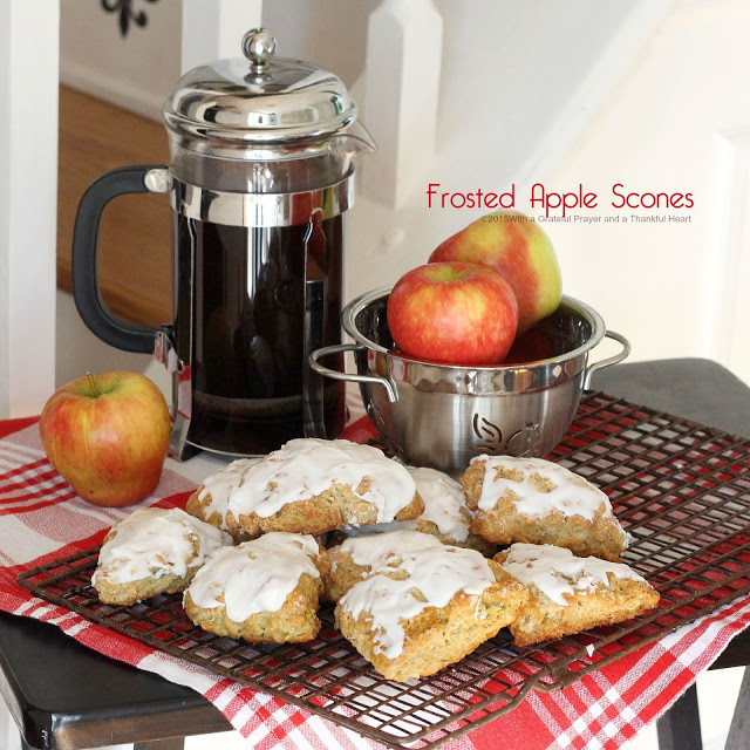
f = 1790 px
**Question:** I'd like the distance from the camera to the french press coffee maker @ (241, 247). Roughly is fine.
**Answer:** 99 centimeters

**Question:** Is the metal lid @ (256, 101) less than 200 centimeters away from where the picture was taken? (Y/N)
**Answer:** Y

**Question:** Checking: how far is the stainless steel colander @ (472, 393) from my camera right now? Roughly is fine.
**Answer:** 94 centimeters

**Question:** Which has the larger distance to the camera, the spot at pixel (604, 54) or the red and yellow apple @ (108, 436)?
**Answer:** the spot at pixel (604, 54)

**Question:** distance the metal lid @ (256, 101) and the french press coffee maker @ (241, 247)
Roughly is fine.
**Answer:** 8 centimeters

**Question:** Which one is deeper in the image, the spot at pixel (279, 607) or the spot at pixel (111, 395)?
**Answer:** the spot at pixel (111, 395)

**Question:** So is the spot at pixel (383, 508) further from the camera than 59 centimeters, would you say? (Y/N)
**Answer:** Y

